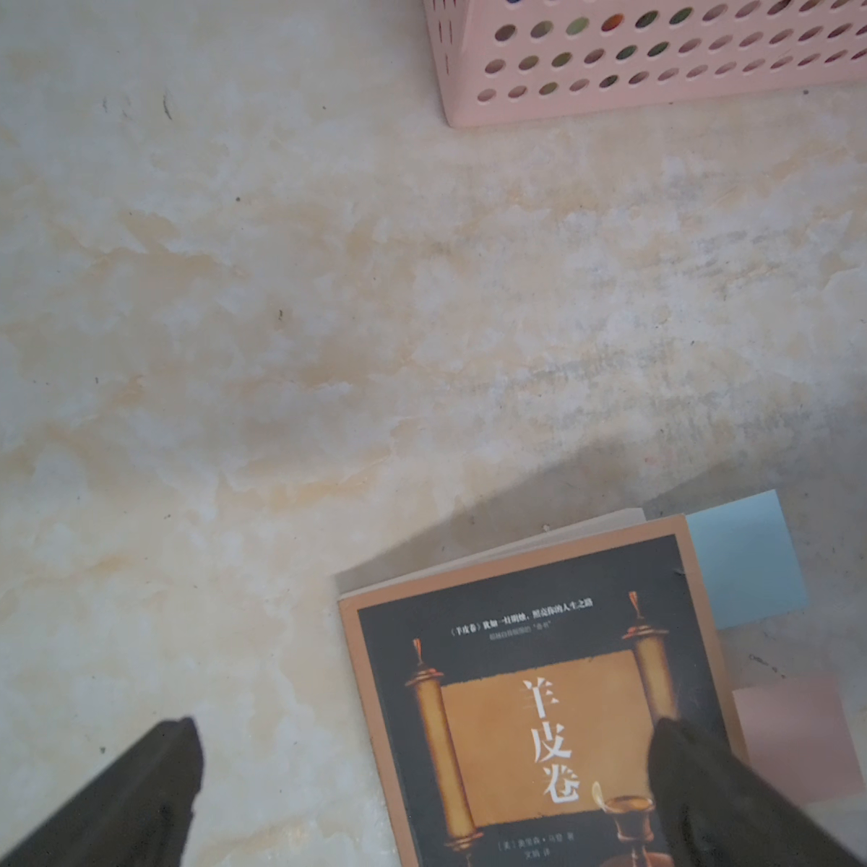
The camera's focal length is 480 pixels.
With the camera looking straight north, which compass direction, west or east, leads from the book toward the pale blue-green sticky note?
East
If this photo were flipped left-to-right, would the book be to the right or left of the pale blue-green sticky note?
Right
